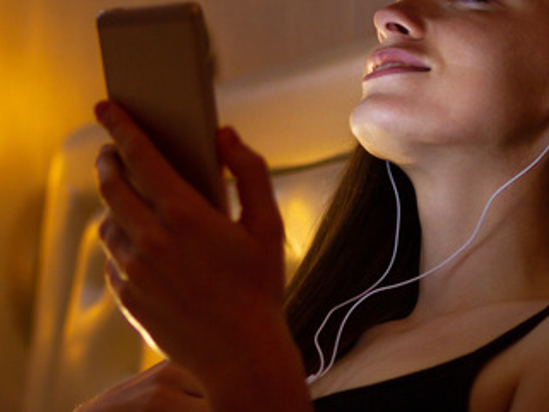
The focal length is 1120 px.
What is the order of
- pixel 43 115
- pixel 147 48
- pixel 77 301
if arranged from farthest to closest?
1. pixel 43 115
2. pixel 77 301
3. pixel 147 48

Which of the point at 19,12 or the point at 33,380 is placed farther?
the point at 19,12

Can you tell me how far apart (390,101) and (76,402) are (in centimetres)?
75

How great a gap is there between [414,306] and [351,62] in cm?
31

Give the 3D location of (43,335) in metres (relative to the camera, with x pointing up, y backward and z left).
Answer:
(-0.21, -1.74, 0.36)

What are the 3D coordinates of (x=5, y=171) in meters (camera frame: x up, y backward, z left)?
(0.07, -2.32, 0.57)

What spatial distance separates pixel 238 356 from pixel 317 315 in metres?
0.57

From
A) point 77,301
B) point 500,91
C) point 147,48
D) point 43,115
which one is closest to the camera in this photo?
point 147,48

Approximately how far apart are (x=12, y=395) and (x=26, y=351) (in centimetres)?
11

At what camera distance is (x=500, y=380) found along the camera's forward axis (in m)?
0.96

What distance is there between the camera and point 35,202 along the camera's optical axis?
2.24 m

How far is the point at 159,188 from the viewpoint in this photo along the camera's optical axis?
0.71 meters

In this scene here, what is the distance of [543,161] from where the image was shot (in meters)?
1.16

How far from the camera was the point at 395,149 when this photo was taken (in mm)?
1146

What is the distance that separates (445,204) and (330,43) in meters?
0.58

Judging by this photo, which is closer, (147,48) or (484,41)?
(147,48)

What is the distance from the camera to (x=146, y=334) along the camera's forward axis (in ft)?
2.44

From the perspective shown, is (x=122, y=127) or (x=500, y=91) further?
(x=500, y=91)

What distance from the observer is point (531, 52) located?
1129mm

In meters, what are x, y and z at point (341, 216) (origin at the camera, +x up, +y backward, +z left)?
(-0.01, -1.31, -0.08)

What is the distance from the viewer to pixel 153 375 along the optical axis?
3.55ft

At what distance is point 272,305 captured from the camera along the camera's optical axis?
718 mm

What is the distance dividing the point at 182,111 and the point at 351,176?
61 cm
